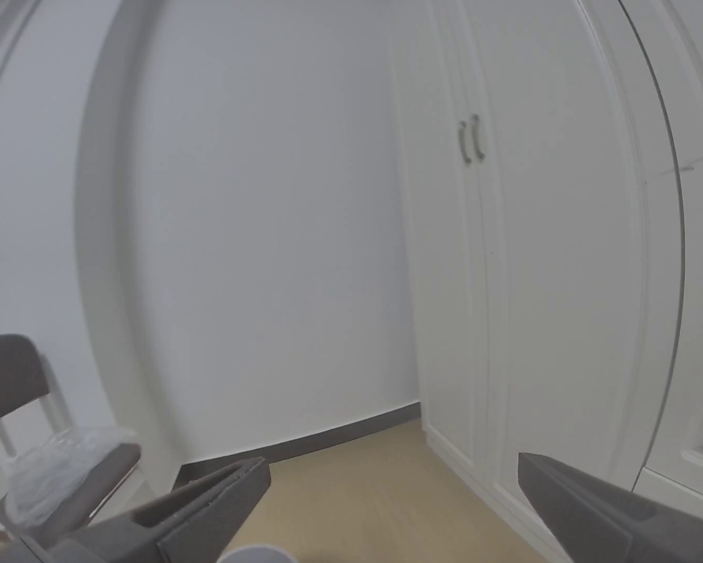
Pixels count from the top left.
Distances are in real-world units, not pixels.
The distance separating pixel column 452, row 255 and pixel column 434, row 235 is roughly 10.2 cm.
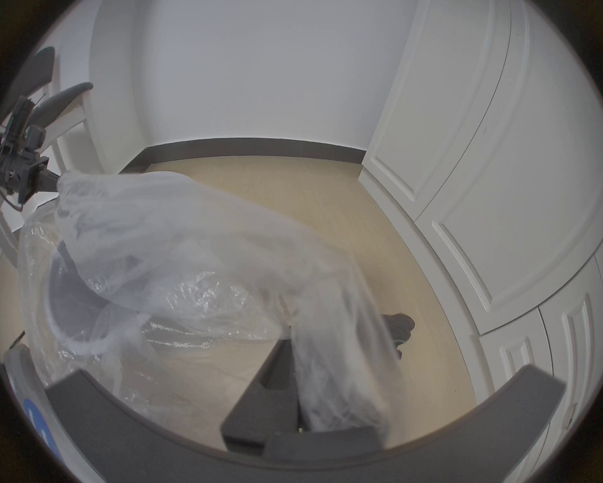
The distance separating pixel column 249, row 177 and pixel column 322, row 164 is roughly 40.4 cm.
